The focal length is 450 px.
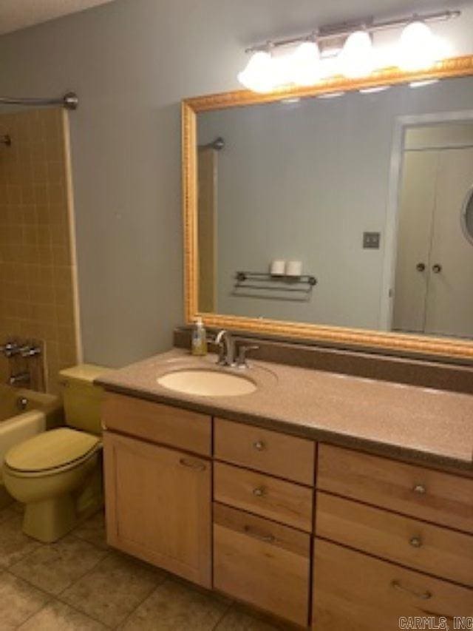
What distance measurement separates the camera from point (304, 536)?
4.35 feet

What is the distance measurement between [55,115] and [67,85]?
15 cm

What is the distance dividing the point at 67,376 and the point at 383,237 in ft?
5.19

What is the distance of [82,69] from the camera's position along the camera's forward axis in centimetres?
211

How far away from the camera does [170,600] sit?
1648 mm

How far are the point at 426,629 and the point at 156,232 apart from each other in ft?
5.60

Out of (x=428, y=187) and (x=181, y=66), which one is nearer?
(x=428, y=187)

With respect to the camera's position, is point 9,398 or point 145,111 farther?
point 9,398

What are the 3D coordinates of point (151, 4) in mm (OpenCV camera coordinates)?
(-349, -1279, 1874)

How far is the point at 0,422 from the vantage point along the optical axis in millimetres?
2332

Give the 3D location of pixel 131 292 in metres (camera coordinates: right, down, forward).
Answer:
(-0.50, -0.11, 2.17)

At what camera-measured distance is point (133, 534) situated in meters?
1.68

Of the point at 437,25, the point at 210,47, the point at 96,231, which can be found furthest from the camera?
the point at 96,231

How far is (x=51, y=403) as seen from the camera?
239 centimetres

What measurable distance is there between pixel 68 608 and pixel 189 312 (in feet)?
3.90

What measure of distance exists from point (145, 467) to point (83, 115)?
1.62 m

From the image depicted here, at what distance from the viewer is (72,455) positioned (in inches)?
74.4

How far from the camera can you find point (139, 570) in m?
1.80

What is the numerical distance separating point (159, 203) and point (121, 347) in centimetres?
74

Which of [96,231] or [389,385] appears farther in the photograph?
[96,231]

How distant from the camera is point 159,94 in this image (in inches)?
75.7

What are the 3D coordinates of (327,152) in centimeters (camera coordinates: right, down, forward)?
(33, -59, 166)

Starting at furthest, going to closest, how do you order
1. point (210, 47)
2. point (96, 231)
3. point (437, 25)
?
1. point (96, 231)
2. point (210, 47)
3. point (437, 25)
